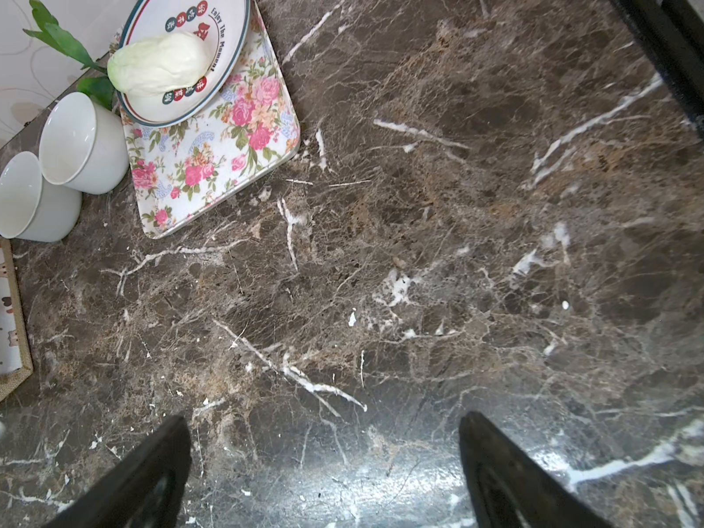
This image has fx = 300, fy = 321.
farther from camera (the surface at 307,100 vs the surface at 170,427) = The surface at 307,100.
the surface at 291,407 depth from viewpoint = 0.262 m.
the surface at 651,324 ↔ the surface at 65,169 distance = 0.590 m.
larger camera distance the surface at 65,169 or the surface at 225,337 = The surface at 65,169.
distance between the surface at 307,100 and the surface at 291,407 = 0.274 m.
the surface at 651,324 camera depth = 0.204 m.
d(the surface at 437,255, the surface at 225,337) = 0.215 m.
